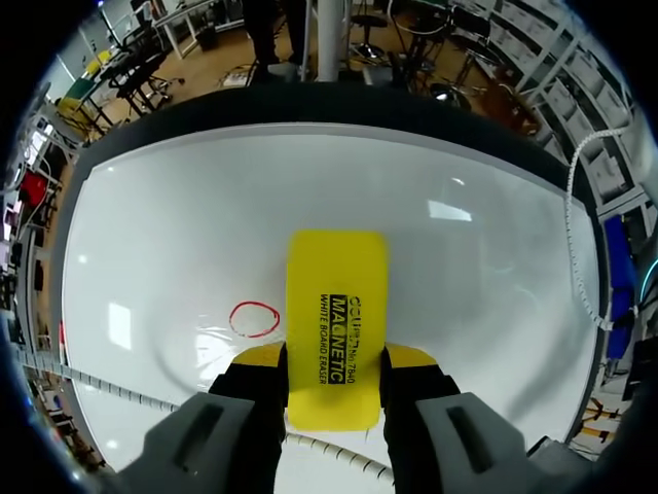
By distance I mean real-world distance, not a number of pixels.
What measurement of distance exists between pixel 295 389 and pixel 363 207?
0.121m

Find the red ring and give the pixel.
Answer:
[254, 318]

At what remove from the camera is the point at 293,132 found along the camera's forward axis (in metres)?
0.162

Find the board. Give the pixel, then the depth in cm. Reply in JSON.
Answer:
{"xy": [464, 269], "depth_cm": 14.3}

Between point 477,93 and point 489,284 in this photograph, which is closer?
point 489,284

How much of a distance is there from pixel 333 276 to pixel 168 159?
20.8 centimetres

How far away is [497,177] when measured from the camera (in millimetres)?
163

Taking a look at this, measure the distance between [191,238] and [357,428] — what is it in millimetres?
168

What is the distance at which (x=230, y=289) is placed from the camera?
5.30 inches

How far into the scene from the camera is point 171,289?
132 mm

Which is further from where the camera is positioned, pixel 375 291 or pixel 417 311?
pixel 417 311

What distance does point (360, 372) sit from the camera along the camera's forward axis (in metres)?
0.087

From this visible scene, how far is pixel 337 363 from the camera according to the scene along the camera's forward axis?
8.7 cm

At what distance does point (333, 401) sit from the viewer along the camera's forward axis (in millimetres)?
84

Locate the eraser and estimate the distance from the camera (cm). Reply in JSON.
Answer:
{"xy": [337, 308], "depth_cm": 9.2}

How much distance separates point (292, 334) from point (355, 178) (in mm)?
117

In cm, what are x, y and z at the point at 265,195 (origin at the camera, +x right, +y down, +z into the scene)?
(-5.0, -4.2, 15.0)

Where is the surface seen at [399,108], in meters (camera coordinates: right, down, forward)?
(0.064, -0.141, 0.172)

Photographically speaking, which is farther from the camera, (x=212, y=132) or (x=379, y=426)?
(x=212, y=132)

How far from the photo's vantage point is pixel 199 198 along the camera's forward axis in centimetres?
14.8
